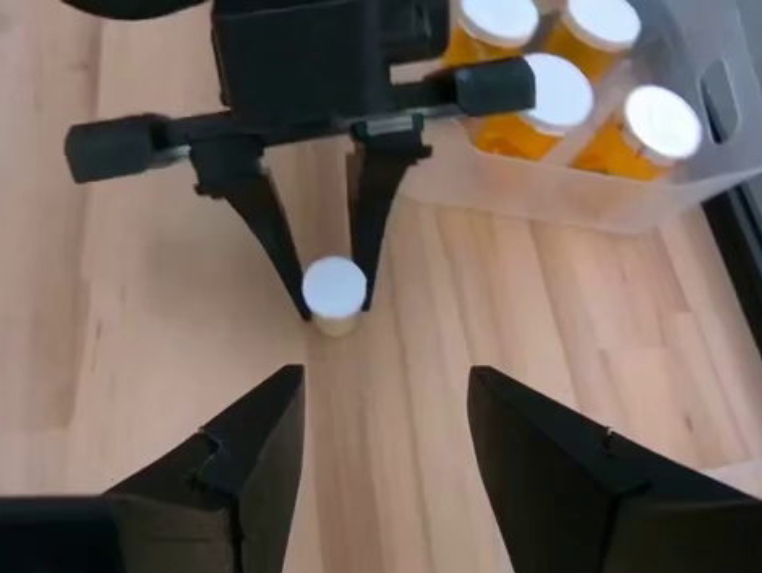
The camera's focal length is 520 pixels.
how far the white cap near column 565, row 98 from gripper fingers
0.214 metres.
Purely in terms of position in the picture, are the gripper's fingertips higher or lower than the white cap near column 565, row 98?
Lower.
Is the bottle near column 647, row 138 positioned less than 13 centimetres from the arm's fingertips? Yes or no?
No.
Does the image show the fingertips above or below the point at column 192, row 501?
Above.
